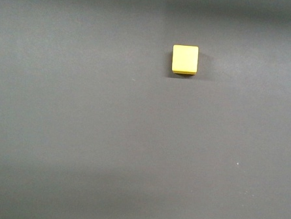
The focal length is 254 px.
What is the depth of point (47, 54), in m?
0.56
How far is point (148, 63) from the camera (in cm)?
55.3
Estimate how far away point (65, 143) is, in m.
0.59
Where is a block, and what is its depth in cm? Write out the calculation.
Position in the image: (185, 59)
Edges: (171, 59), (198, 61)
Size in the image = √((198 − 171)² + (61 − 59)²) = 27 px
Real size ≈ 5.3 cm
Depth = focal length × real size / size in the image = 254 × 5.3 / 27 = 49.9 cm
